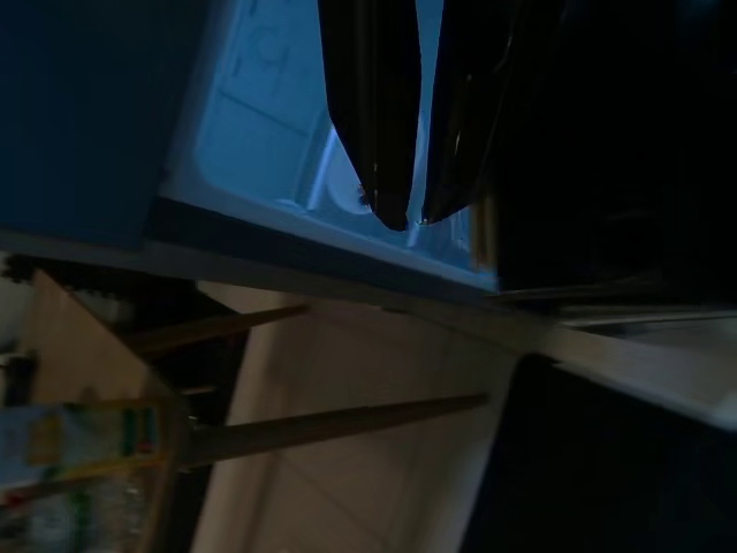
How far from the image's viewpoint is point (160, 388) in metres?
0.53

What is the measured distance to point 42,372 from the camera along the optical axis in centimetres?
82.3

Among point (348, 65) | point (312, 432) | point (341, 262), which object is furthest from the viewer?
point (312, 432)

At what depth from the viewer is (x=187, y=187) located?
0.791 feet

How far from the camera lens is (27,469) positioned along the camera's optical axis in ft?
1.36

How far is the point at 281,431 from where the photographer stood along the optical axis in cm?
73.6

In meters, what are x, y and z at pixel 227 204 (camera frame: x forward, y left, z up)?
(0.265, 0.082, 0.045)

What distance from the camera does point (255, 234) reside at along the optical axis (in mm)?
283

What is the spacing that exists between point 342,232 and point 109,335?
45.5 centimetres

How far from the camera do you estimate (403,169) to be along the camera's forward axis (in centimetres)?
8.2

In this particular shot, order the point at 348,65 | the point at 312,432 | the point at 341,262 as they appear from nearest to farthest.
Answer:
the point at 348,65 < the point at 341,262 < the point at 312,432

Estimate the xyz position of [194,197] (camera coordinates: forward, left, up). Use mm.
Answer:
(246, 94, 45)

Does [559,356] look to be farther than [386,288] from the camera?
Yes

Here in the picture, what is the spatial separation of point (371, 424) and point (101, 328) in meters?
0.47

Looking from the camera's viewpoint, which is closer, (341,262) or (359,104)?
(359,104)

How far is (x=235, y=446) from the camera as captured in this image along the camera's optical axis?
0.69 meters

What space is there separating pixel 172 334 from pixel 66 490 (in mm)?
447

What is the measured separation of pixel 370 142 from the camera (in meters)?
0.08

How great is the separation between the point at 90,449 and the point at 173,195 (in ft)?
1.15

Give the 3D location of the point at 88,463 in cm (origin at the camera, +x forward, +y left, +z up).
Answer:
(45.3, 28.1, -18.1)

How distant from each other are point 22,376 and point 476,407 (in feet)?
3.02

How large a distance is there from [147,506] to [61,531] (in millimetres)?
83

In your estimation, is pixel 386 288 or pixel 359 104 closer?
pixel 359 104
